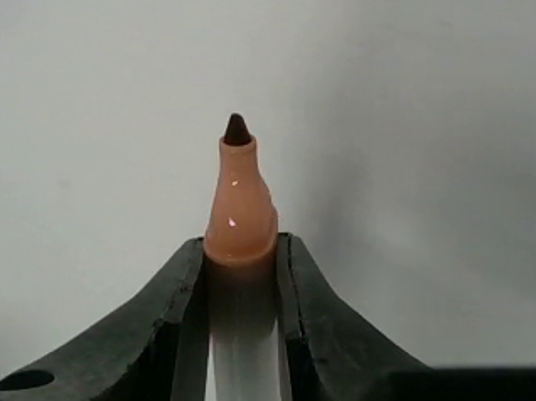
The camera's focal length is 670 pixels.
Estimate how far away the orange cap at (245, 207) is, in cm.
12.9
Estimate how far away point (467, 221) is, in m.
0.166
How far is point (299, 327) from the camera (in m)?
0.093
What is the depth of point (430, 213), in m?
0.171
